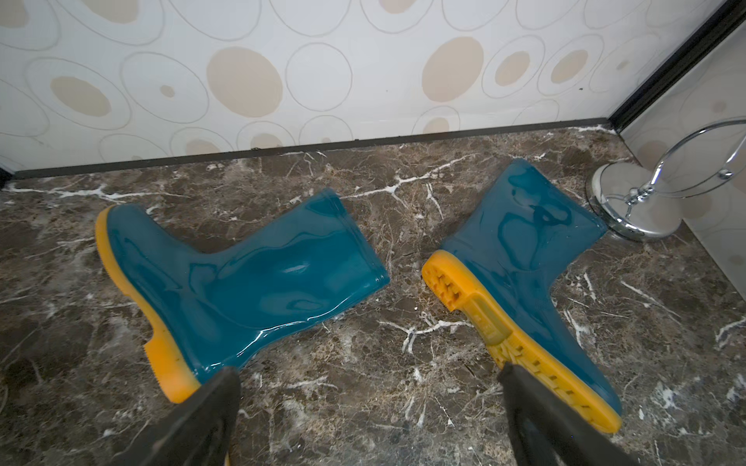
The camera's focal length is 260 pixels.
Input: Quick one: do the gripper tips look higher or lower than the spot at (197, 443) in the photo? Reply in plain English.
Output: The gripper tips are higher in the photo.
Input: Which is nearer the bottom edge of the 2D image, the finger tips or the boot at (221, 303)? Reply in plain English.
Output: The finger tips are closer to the bottom edge than the boot at (221, 303).
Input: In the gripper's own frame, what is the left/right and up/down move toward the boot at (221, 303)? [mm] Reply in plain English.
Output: To center the boot at (221, 303) on the tool axis, the gripper moves 171 mm to the left and 117 mm down.
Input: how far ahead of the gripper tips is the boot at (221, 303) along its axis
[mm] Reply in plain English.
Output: In the gripper's forward direction, the gap from the tips to the boot at (221, 303) measures 173 mm.
